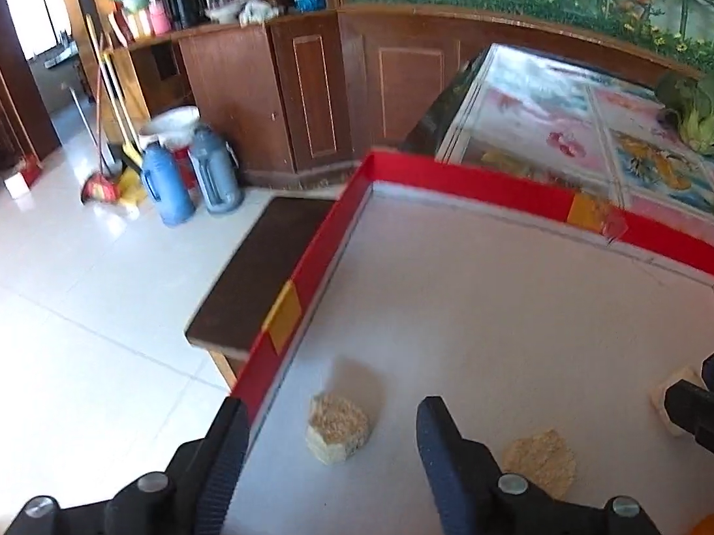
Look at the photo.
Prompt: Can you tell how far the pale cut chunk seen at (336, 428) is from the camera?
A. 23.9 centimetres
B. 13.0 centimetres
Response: B. 13.0 centimetres

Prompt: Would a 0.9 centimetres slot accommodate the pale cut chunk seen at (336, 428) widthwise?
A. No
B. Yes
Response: A. No

